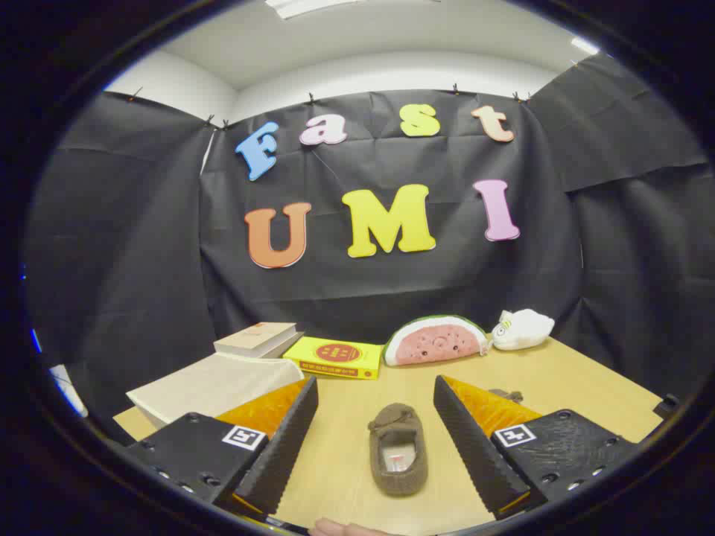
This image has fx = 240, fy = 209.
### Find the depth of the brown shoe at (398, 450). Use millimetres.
It's 269 mm away.

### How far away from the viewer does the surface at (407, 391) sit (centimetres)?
It's about 48.2 cm away.

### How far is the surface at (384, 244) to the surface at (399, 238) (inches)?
~2.6 in

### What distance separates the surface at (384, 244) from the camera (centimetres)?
About 96.4 cm.

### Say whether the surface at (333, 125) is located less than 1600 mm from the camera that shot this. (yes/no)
yes

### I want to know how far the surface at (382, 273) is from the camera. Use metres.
Depth: 0.958 m.

